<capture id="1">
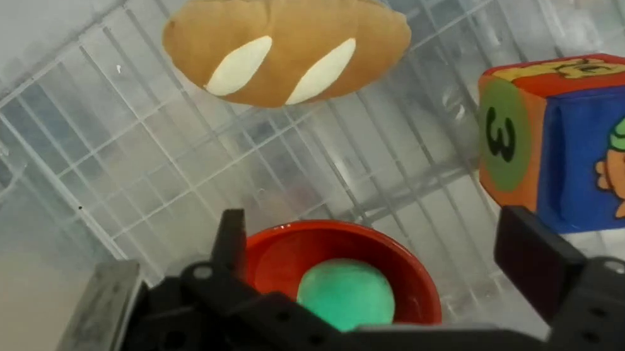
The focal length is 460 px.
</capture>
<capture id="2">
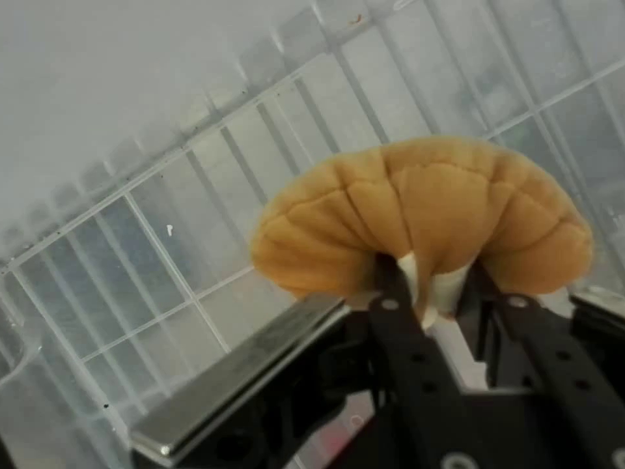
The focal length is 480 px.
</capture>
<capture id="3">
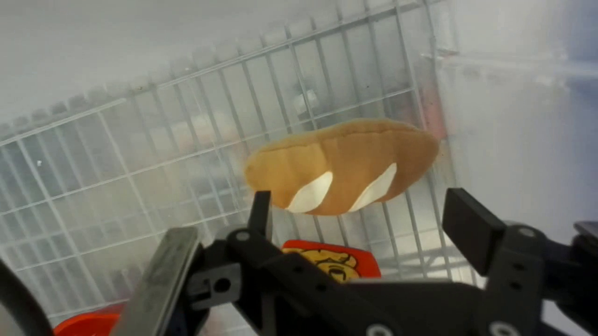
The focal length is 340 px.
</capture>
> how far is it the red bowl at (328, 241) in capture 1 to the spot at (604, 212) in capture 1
0.157 m
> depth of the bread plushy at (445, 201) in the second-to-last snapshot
0.138 m
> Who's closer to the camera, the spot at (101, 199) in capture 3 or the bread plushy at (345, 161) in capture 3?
the bread plushy at (345, 161) in capture 3
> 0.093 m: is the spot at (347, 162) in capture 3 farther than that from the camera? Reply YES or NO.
YES
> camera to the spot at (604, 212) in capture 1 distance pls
0.225 m
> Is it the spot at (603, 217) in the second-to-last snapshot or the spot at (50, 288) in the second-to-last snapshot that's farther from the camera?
the spot at (50, 288) in the second-to-last snapshot
